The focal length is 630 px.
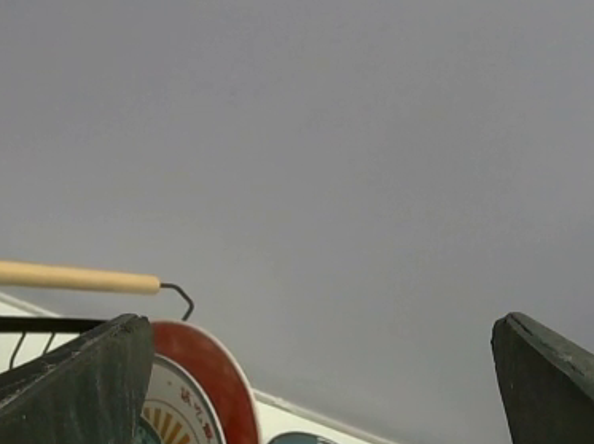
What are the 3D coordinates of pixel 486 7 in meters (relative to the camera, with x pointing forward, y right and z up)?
(0.738, 0.226, 0.256)

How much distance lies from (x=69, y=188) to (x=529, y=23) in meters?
0.589

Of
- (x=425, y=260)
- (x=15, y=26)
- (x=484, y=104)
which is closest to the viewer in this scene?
(x=15, y=26)

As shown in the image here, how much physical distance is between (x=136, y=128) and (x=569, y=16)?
1.776 feet

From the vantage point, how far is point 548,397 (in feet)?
0.356

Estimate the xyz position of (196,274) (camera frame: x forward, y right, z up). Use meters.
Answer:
(0.829, -0.130, -0.070)

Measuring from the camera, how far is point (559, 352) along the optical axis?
0.109m

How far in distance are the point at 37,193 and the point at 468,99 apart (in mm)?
536

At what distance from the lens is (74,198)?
0.766 metres

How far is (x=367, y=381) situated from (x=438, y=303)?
165 millimetres

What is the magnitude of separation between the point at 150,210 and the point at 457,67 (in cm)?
41.7

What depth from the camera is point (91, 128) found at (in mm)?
737

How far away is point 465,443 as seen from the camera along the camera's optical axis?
3.359 feet

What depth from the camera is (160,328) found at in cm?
52.4

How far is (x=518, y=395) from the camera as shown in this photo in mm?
129

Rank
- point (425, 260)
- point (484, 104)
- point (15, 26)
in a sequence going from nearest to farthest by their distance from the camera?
point (15, 26)
point (484, 104)
point (425, 260)

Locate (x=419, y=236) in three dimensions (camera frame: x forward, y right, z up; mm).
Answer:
(852, 170, -20)

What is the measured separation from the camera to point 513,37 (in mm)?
757

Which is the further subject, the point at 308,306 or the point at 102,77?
the point at 308,306

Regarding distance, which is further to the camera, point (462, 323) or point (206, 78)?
point (462, 323)

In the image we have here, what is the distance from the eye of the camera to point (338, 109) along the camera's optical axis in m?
0.766

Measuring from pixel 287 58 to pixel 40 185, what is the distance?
324mm
